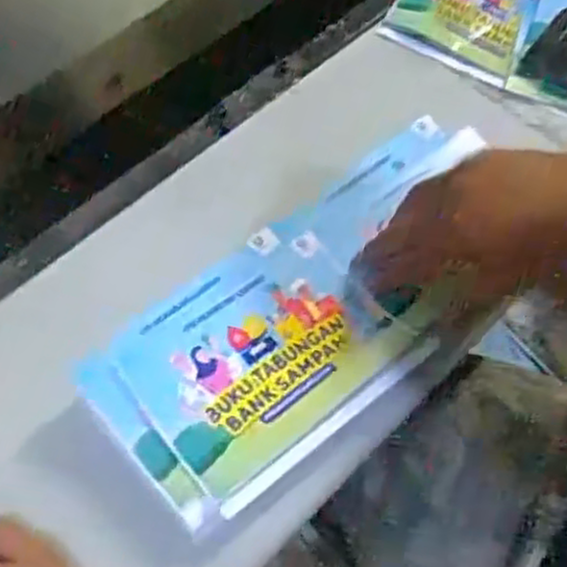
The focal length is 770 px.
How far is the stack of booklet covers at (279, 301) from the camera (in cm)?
49.2
